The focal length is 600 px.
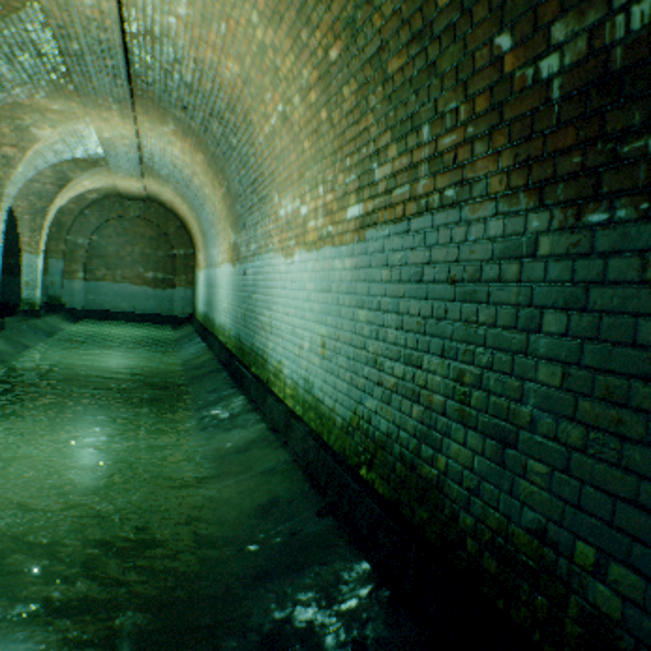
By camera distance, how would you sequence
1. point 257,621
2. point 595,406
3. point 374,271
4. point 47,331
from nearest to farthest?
1. point 595,406
2. point 257,621
3. point 374,271
4. point 47,331

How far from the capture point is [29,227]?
1808 cm

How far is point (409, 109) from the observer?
3395 millimetres

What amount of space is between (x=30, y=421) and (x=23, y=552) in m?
4.03

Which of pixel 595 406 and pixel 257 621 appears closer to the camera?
pixel 595 406

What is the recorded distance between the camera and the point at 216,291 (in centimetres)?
1483

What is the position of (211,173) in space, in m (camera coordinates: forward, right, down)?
(11.89, -2.13, -2.87)

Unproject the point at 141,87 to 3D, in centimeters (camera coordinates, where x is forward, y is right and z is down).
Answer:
(978, -279, -364)

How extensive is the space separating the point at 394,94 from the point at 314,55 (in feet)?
4.78

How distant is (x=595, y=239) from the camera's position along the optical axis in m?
1.90

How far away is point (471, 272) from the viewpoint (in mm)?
2687

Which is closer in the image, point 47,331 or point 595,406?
point 595,406

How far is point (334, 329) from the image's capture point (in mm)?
4794

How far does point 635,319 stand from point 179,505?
3.95 m

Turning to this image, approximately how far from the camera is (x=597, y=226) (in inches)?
74.6

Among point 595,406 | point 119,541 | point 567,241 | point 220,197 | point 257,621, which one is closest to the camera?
point 595,406

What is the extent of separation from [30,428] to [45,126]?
737 cm

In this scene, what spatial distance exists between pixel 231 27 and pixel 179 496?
436 cm

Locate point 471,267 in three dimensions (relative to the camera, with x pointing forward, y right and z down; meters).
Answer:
(2.69, 0.67, -0.26)

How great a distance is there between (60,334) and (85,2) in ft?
38.4

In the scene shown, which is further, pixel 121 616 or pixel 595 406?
pixel 121 616

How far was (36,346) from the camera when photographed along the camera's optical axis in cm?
1392

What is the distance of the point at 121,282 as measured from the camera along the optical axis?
2380 cm
